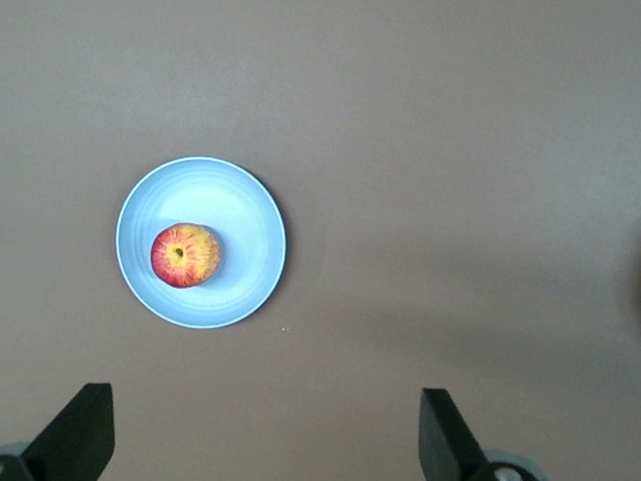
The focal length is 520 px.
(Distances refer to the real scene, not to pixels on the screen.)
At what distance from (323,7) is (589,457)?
607 millimetres

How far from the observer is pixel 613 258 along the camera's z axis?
0.598 m

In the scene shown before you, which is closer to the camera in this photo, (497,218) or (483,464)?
(483,464)

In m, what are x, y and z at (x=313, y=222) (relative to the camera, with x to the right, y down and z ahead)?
(-0.008, -0.021, 0.609)

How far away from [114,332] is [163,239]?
0.538 feet

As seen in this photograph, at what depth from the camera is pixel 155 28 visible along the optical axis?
58.8 cm

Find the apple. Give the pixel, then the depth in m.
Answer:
[184, 257], 0.554 m

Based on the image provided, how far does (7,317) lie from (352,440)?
1.498ft

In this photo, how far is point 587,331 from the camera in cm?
61.0

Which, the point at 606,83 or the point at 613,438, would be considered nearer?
the point at 606,83

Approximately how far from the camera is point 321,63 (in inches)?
23.03

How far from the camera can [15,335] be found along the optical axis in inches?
25.33

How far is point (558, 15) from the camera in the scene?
22.35 inches

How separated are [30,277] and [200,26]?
1.220 ft

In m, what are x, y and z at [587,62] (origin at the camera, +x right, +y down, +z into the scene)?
(0.293, -0.196, 0.573)

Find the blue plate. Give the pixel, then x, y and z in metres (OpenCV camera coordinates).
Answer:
[249, 238], at (-0.083, -0.003, 0.607)

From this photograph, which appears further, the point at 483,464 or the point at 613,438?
the point at 613,438

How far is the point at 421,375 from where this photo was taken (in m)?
0.626

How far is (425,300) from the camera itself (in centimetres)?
61.4
